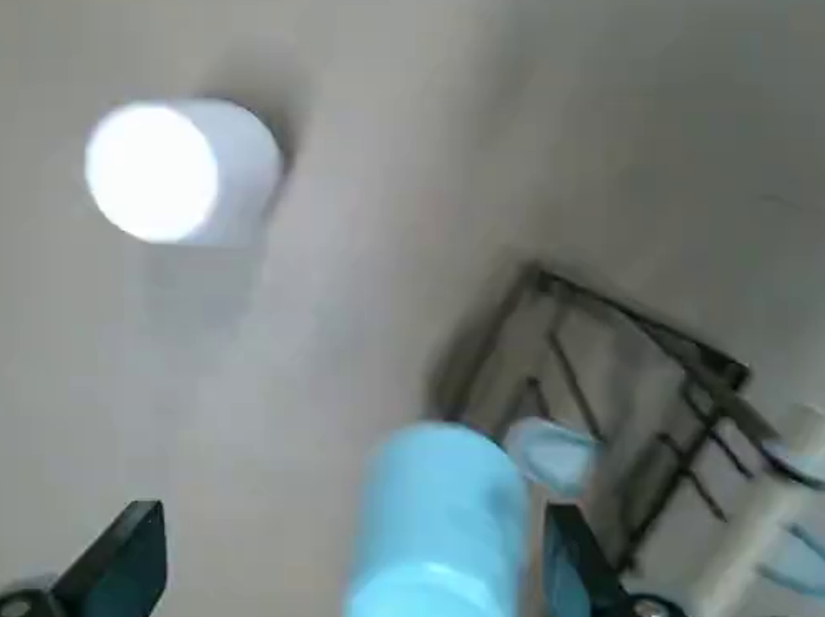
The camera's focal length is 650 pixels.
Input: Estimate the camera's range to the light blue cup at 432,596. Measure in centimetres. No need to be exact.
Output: 21cm
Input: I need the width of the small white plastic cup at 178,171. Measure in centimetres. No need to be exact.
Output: 6cm
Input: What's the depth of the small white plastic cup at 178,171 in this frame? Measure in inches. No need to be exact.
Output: 11in
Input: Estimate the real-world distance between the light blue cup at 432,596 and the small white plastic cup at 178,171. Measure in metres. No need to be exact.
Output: 0.19m
